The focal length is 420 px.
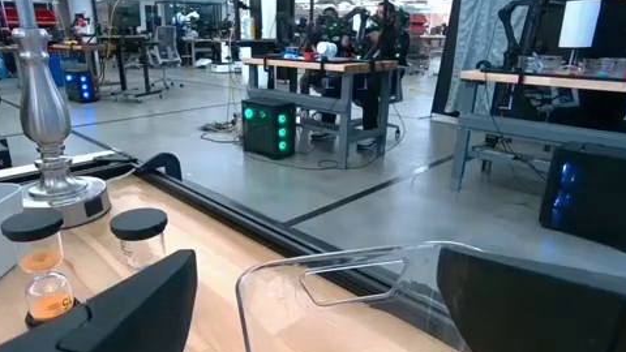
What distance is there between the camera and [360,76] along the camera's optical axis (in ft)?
11.61

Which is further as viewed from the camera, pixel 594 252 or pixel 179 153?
pixel 179 153

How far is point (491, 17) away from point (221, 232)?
17.244ft

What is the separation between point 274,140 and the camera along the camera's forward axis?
3617 millimetres

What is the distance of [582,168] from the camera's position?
7.890ft

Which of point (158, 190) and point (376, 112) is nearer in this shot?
point (158, 190)

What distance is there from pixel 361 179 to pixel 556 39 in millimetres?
1576

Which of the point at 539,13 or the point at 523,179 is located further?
the point at 523,179

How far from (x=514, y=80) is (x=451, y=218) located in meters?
0.90

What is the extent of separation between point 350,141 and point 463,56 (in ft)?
8.61

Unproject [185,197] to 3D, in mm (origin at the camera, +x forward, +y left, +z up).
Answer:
(637, 195, -33)

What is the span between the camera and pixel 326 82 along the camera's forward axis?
3.44 meters

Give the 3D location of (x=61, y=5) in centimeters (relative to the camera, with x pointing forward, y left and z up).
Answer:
(466.9, 284.1, 192.6)

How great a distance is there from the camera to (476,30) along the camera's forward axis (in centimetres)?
518.1

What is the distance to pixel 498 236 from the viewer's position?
245.1 centimetres

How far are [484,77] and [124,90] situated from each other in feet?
14.07

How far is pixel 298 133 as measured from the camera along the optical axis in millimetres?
4052

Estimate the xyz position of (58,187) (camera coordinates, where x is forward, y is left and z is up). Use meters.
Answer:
(0.552, 0.348, -0.015)

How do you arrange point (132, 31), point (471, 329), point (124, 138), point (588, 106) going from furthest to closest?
point (132, 31)
point (124, 138)
point (588, 106)
point (471, 329)

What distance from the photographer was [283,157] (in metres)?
3.74

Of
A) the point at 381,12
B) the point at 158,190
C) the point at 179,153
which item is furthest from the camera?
the point at 179,153

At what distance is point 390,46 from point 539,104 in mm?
1300

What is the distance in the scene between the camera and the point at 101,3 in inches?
189.59
